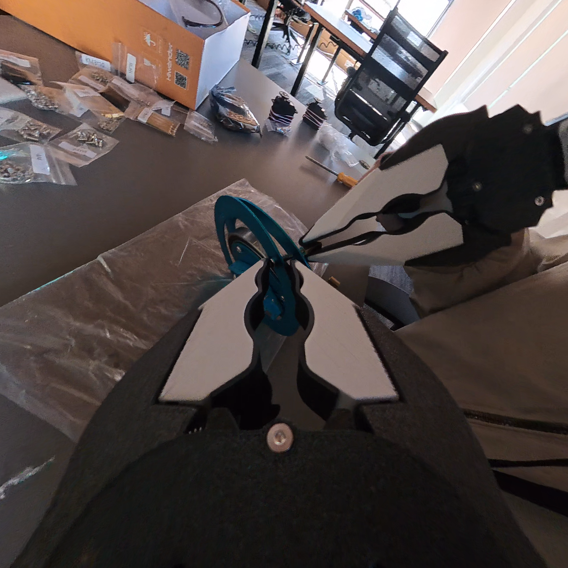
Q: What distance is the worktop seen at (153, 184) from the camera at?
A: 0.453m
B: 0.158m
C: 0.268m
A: C
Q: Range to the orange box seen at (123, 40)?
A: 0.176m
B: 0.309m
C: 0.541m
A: B
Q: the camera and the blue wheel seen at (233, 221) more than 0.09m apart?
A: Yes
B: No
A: A
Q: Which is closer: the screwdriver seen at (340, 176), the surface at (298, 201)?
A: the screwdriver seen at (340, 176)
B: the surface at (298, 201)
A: B
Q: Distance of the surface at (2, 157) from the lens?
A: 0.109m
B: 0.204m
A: B
